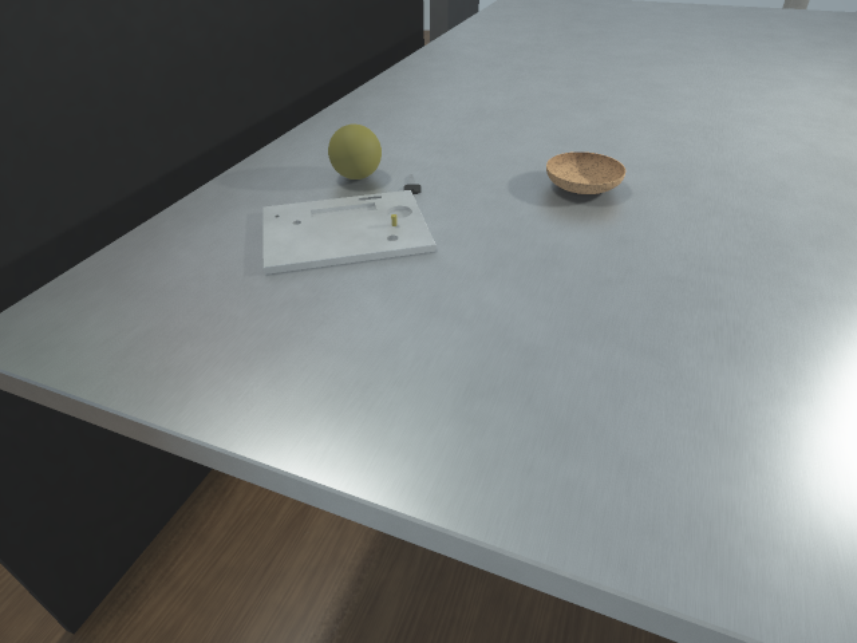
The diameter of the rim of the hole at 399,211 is 1.1 inches.
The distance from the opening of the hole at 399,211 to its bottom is 0.2 inches.
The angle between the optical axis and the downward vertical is 51°.
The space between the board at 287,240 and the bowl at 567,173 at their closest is 6.5 inches.
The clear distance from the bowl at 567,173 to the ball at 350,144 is 8.0 inches.
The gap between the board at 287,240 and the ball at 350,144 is 1.6 inches.
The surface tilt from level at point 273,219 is 0°.
